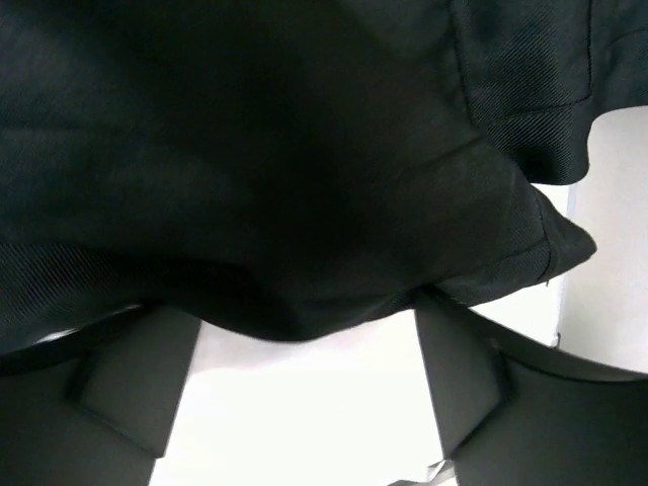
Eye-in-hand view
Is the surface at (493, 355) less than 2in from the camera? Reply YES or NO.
NO
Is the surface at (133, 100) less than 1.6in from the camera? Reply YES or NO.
NO
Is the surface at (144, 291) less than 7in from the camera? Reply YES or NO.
YES
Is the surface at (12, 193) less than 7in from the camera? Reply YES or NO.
YES
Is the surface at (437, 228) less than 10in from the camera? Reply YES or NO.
YES
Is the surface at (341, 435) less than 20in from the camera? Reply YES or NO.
YES
